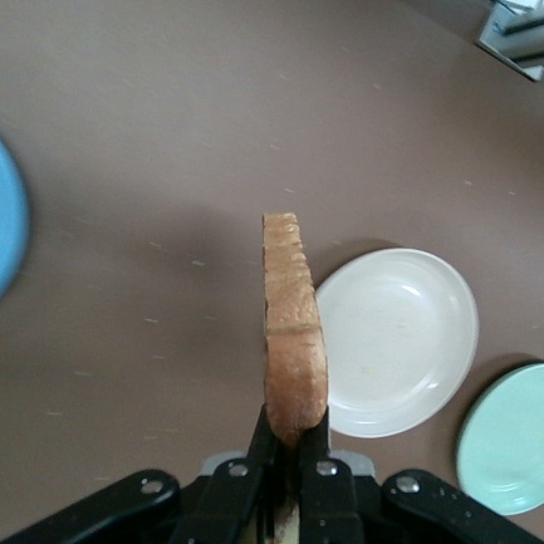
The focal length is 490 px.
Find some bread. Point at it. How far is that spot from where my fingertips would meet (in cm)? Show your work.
Where the fingertips would meet: at (294, 432), depth ≈ 16.4 cm
Bread: at (297, 373), depth ≈ 13.5 cm
Ahead = object depth - fingertip depth = 13.5 - 16.4 = -2.9 cm
Right of the fingertips ≈ 0.3 cm
Down from the fingertips ≈ -2.7 cm
Straight-line distance = √(ahead² + right² + down²) = √((-2.9)² + 0.3² + (-2.7)²) = 4.0 cm
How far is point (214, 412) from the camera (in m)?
0.466
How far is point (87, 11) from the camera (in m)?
0.360
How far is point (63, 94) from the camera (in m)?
0.366
